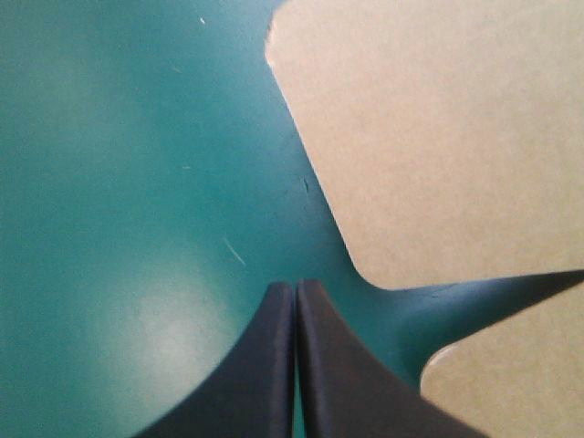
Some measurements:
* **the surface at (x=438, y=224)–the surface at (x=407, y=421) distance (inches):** 7.3
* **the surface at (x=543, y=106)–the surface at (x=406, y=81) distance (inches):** 2.7
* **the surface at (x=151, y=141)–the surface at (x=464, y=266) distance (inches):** 7.3
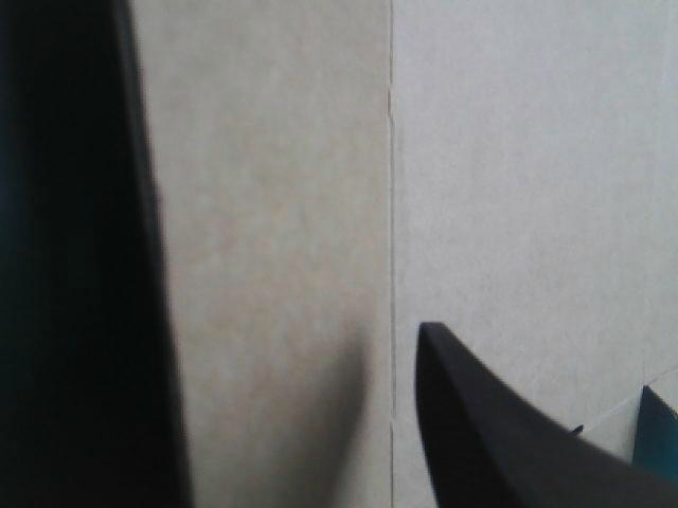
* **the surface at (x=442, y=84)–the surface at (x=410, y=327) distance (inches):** 3.3
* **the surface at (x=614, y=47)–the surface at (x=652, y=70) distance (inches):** 1.6
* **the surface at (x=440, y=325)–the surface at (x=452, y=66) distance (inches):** 4.0
